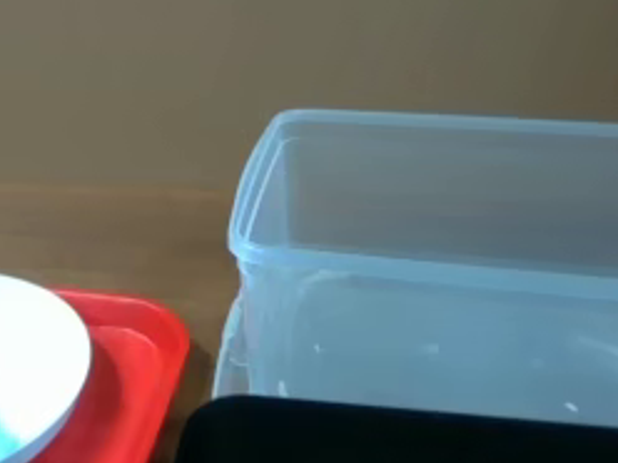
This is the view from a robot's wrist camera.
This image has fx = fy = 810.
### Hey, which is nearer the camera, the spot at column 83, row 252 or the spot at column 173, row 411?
the spot at column 173, row 411

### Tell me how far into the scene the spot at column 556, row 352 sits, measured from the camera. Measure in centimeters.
35.3 centimeters

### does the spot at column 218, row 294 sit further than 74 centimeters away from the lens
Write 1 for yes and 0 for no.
0

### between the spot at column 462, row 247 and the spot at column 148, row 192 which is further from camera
the spot at column 148, row 192

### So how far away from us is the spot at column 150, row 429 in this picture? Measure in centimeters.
35.8 centimeters

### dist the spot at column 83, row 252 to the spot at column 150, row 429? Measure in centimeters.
20.2 centimeters

